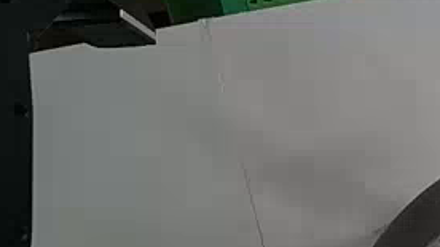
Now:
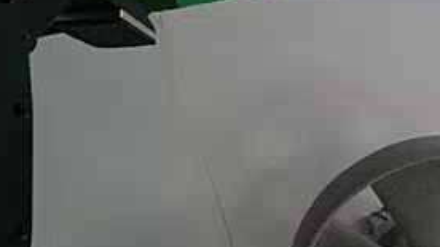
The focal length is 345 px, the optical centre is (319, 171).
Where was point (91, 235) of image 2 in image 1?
[132, 227]
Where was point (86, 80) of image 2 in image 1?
[136, 81]
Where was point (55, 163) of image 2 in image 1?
[102, 158]
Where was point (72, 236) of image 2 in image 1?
[114, 227]
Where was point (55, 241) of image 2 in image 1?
[98, 231]
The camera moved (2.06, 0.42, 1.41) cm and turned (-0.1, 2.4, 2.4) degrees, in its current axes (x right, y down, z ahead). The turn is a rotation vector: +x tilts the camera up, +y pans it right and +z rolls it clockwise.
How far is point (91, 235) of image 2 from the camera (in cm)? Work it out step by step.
In image 1: (132, 227)
Lens distortion: small
Without the rotation = (132, 227) rotated by (0.1, -2.4, -2.4) degrees = (116, 236)
Shift in x = 116 - 91 = 25 px
Pixels from centre = 116 - 319 = -203 px
Depth = (focal length * move right - pixels from centre * move ahead) / shift = (345 * 2.06 - (-203) * 1.41) / 25 = (710.7 - (-286.23)) / 25 = 996.93 / 25 = 39.9 cm
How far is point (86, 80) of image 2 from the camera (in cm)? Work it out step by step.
In image 1: (136, 81)
Lens distortion: small
Without the rotation = (136, 81) rotated by (0.1, -2.4, -2.4) degrees = (113, 86)
Shift in x = 113 - 86 = 27 px
Pixels from centre = 113 - 319 = -206 px
Depth = (focal length * move right - pixels from centre * move ahead) / shift = (345 * 2.06 - (-206) * 1.41) / 27 = (710.7 - (-290.46)) / 27 = 1001.16 / 27 = 37.1 cm
